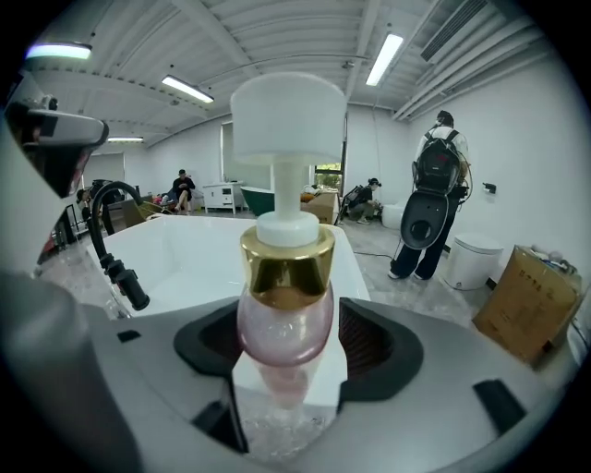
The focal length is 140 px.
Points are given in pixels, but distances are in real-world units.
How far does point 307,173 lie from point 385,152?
183.4cm

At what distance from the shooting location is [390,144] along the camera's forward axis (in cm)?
240.9

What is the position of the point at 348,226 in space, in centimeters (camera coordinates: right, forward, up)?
(96.3, 243.8, 9.7)

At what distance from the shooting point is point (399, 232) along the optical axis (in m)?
2.198

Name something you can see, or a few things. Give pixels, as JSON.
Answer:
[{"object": "pink pump bottle", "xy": [284, 319]}]

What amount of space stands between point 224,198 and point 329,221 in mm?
2599

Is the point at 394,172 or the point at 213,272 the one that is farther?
the point at 394,172

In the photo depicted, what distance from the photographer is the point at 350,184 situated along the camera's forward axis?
2990 mm

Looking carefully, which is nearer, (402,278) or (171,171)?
(402,278)

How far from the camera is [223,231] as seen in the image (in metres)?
0.842

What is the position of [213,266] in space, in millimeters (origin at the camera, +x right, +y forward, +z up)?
(-576, 890, -243)

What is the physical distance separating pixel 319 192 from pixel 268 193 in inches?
45.05

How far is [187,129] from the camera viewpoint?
309.0cm

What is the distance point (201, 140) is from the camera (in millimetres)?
3191

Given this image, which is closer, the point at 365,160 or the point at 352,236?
the point at 352,236

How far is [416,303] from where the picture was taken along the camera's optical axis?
80.5cm

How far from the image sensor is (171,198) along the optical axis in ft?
9.912

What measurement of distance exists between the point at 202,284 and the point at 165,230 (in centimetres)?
54.4
